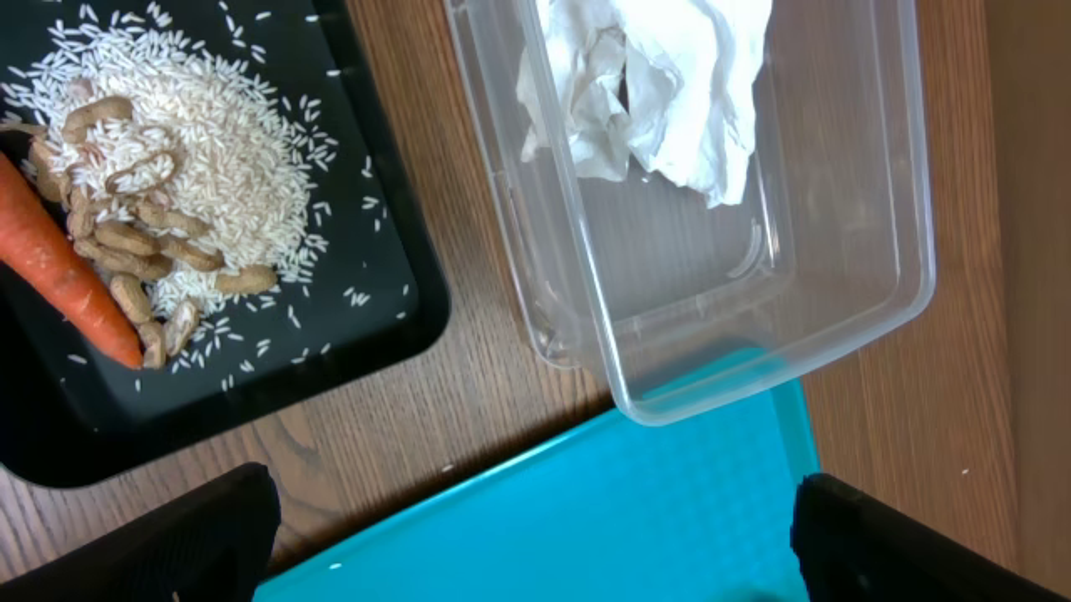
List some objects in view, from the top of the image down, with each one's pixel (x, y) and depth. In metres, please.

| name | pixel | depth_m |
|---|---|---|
| white crumpled tissue | [665, 84] | 0.248 |
| peanut | [79, 121] | 0.223 |
| white rice pile | [241, 169] | 0.248 |
| peanut | [52, 186] | 0.225 |
| peanut | [151, 214] | 0.227 |
| peanut | [81, 223] | 0.223 |
| peanut | [121, 236] | 0.223 |
| orange carrot | [32, 244] | 0.217 |
| peanut | [173, 246] | 0.236 |
| peanut | [151, 268] | 0.236 |
| peanut | [251, 280] | 0.257 |
| peanut | [128, 291] | 0.236 |
| clear plastic container | [685, 308] | 0.343 |
| peanut | [184, 318] | 0.250 |
| peanut | [151, 333] | 0.245 |
| black tray | [71, 415] | 0.245 |
| blue plastic tray | [611, 507] | 0.348 |

